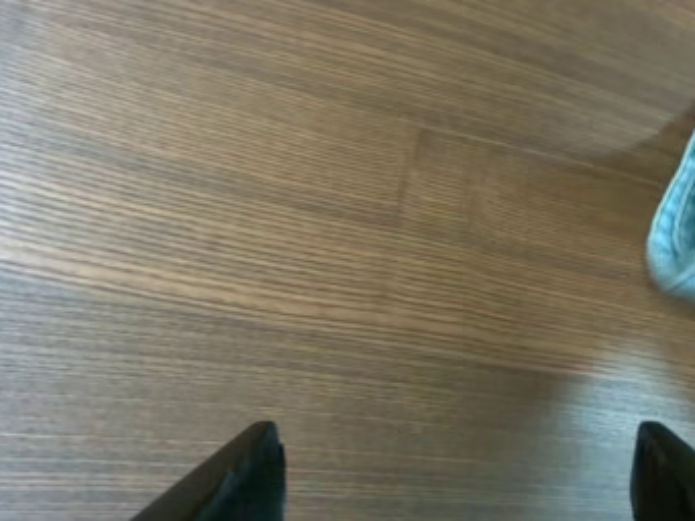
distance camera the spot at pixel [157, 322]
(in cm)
~27.7 cm

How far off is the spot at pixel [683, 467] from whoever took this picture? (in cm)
~7.3 cm

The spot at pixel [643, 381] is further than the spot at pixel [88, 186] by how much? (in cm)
~5.6 cm

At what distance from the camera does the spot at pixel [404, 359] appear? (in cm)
~30.0 cm

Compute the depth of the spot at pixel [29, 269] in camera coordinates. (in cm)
~26.8 cm

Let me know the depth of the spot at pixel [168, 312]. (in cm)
~27.8 cm

